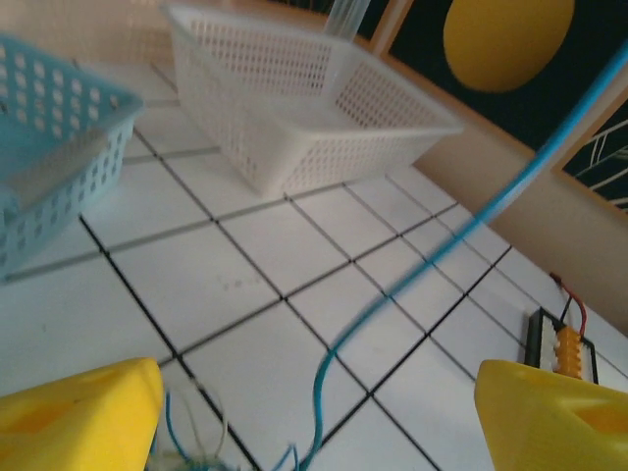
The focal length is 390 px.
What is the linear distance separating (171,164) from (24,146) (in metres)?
0.121

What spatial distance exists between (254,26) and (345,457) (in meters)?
0.500

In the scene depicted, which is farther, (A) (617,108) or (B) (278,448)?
(A) (617,108)

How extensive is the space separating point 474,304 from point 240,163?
0.295 meters

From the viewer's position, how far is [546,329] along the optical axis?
411 mm

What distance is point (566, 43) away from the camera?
1.729 feet

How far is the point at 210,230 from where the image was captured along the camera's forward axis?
1.135 feet

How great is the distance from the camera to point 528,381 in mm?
78

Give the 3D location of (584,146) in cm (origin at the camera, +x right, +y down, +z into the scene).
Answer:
(38.4, -12.8, 54.2)

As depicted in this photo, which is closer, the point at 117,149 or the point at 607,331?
the point at 117,149

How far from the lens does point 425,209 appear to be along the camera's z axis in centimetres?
54.4

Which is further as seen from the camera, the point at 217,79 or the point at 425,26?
the point at 425,26

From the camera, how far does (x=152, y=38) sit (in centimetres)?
51.0

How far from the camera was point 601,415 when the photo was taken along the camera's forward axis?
0.071 metres

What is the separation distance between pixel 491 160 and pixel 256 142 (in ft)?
1.412

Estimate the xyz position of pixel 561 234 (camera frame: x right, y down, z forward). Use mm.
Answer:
(378, -6, 582)

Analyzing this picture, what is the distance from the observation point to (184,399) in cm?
23.3

